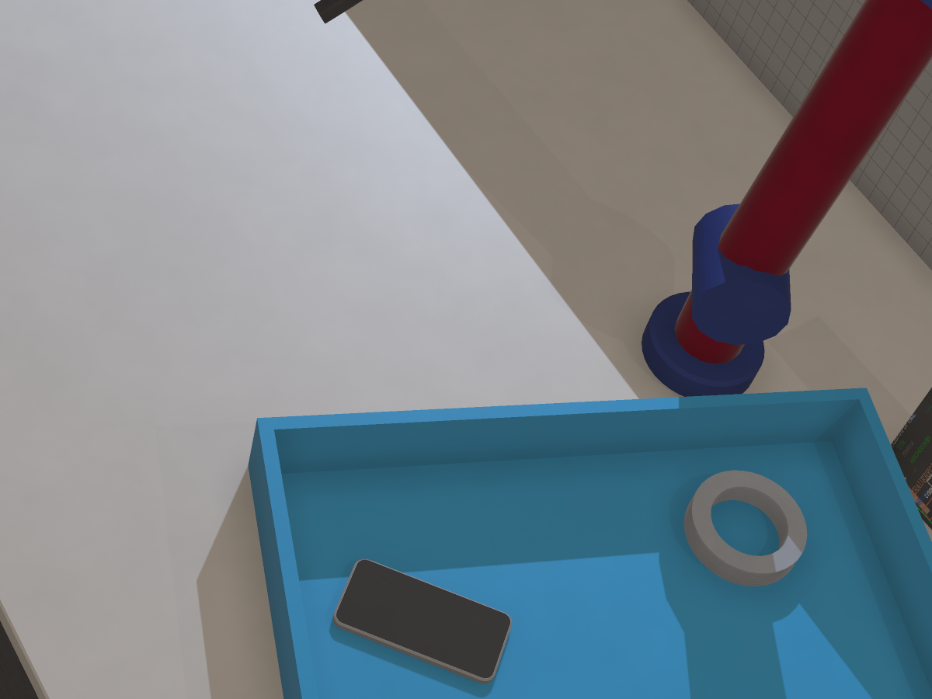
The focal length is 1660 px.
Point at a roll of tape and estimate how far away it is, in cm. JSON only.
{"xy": [731, 558], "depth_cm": 152.0}
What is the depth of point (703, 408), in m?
1.561
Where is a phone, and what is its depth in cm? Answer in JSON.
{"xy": [423, 620], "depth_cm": 143.1}
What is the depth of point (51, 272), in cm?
159.1
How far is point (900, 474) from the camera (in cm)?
156.0
